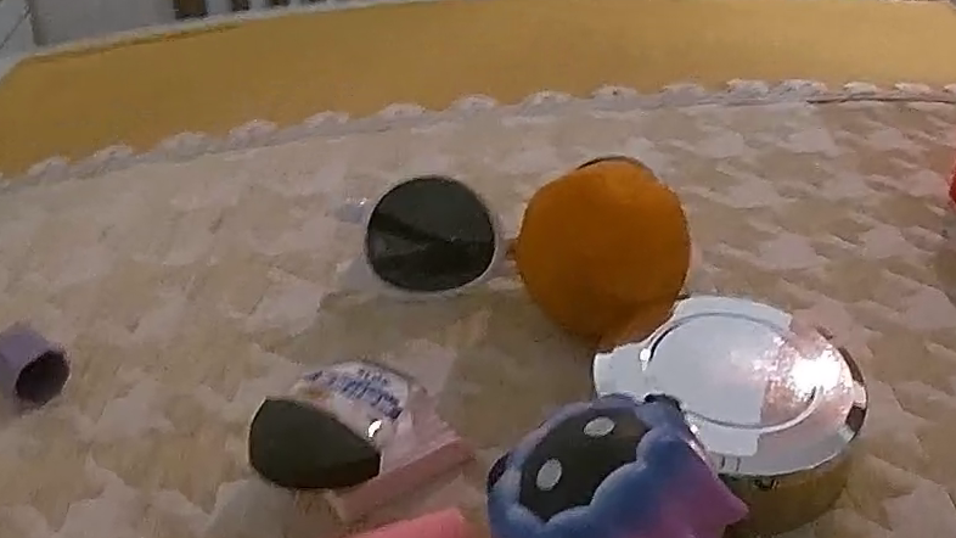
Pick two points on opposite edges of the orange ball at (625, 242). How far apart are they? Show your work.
Physical size ≈ 5.3 cm
Endpoints: (527, 291), (685, 213)
Size in pixels = √((685 − 527)² + (291 − 213)²) = 176 px
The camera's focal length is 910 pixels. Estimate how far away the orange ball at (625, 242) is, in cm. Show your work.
Depth = focal length × physical size / size in pixels = 910 × 5.3 / 176 = 27.4 cm
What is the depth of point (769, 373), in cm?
24.0
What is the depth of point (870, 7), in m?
0.57
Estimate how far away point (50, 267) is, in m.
0.32
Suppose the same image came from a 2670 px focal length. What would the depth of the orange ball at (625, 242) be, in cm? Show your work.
Depth = focal length × physical size / size in pixels = 2670 × 5.3 / 176 = 80.4 cm
